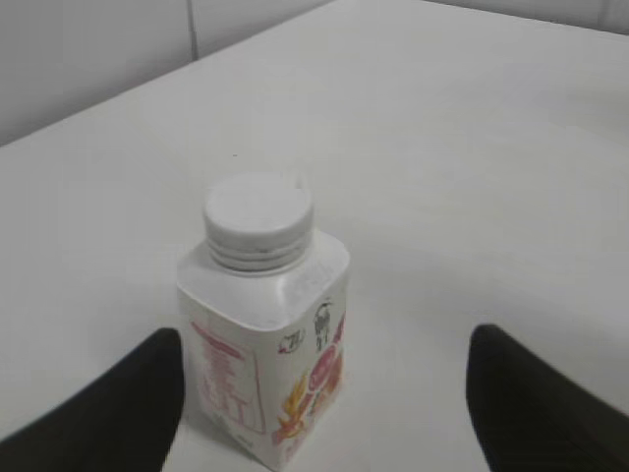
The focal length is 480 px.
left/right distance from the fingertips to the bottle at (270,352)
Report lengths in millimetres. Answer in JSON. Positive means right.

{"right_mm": -19}

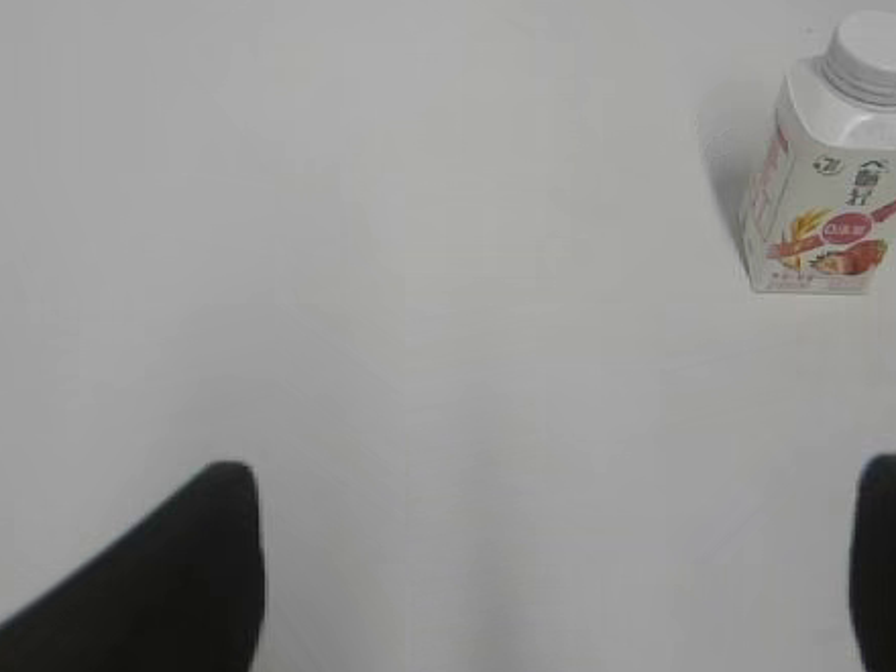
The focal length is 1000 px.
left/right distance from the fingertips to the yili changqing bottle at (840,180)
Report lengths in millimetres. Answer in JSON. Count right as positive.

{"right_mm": 118}

